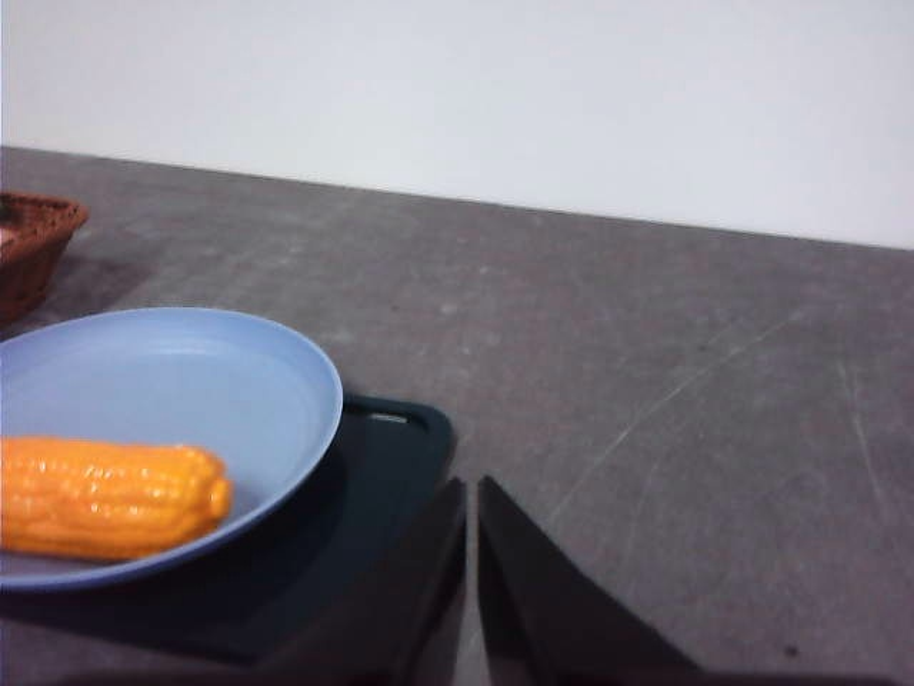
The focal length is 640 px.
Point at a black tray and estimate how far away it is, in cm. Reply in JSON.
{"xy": [230, 603], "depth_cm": 24.8}
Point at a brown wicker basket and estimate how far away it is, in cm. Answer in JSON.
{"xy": [39, 225], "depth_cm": 44.8}
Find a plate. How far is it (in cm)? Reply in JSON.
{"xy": [233, 385], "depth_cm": 36.6}
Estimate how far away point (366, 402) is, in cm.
36.6
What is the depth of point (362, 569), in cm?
26.8
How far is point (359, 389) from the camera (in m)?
0.389
